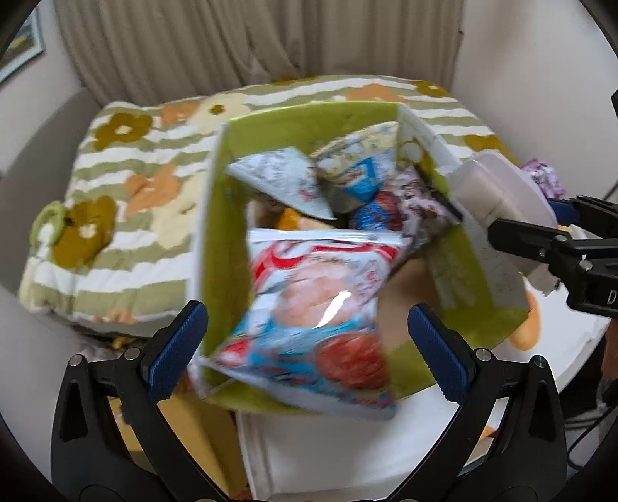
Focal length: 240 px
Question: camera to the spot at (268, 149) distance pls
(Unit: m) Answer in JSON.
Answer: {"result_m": 0.303}

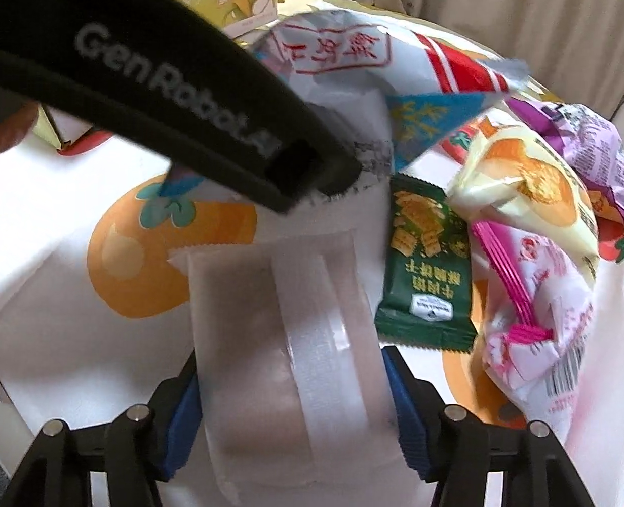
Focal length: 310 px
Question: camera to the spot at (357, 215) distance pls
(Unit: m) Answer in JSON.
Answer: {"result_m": 0.162}

